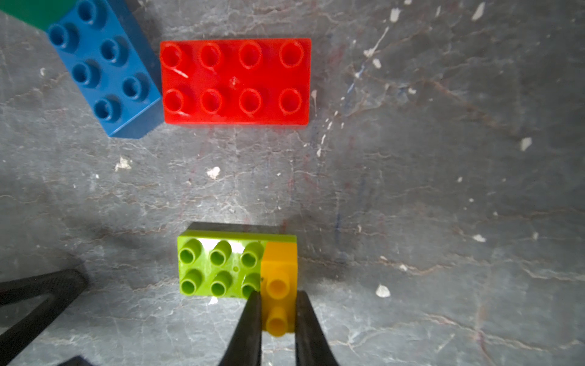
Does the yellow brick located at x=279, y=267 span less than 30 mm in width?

Yep

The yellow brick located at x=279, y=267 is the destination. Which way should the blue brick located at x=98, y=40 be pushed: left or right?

Right

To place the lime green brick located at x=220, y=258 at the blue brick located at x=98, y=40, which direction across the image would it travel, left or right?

Left

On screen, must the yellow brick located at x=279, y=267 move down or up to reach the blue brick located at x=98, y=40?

Up

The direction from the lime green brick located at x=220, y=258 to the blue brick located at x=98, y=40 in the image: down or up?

Up

